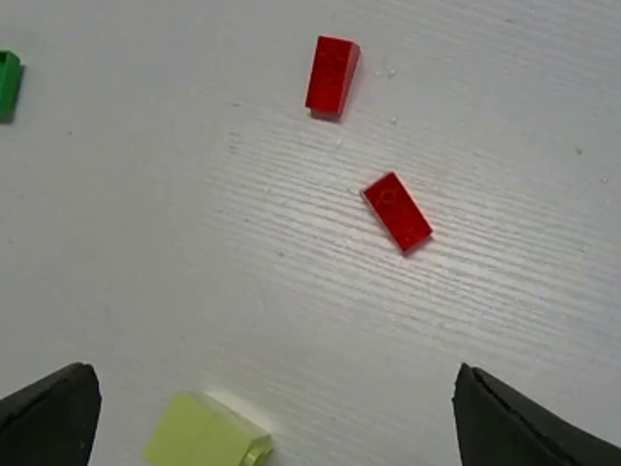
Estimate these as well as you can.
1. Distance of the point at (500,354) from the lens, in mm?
Roughly 282 mm
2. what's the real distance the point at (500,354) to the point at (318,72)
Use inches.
Roughly 5.9 in
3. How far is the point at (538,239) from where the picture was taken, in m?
Roughly 0.290 m
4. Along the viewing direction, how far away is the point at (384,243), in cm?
Roughly 30.2 cm
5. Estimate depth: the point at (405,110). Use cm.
Roughly 31.5 cm
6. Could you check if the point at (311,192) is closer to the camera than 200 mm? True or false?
False
